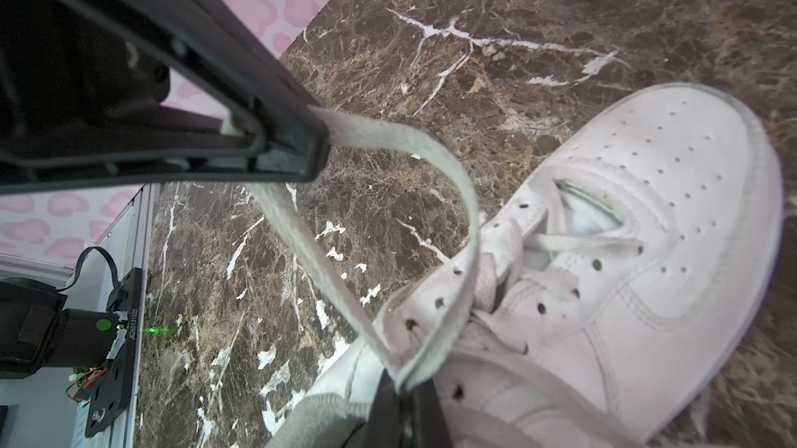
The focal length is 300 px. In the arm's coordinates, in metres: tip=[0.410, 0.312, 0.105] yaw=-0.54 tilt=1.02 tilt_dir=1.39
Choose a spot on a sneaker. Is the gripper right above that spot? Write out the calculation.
Sneaker: pixel (587, 313)
Spot straight below the gripper: (489, 377)
Gap right in the picture ~ 0.055 m
Gap up in the picture ~ 0.019 m
Picture right, in the arm's axes = (cos(yaw), sin(yaw)) = (cos(-0.54), sin(-0.54)) = (0.858, -0.514)
Picture up, in the arm's axes = (-sin(yaw), cos(yaw)) = (0.514, 0.858)
Move = gap right * picture right + gap up * picture up = 0.055 * (0.858, -0.514) + 0.019 * (0.514, 0.858) = (0.057, -0.012) m
New position = tip + move = (0.410, 0.312) + (0.057, -0.012) = (0.467, 0.300) m
Distance to move = sqrt(0.057**2 + (-0.012)**2) = 0.058 m
Lined up (within 0.02 m)? 0.058 >= 0.02, so no
